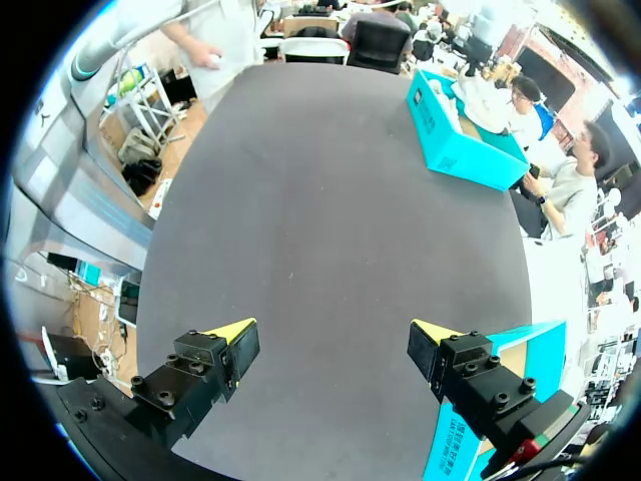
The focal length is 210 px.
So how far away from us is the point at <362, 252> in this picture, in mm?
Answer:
383 mm
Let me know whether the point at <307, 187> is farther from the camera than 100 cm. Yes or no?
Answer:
no
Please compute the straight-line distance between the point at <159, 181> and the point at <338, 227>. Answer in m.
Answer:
1.725 m
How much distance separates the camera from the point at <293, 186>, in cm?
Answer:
41.6 cm
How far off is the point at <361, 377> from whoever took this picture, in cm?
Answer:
30.9 cm
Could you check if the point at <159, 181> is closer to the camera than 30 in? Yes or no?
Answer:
no
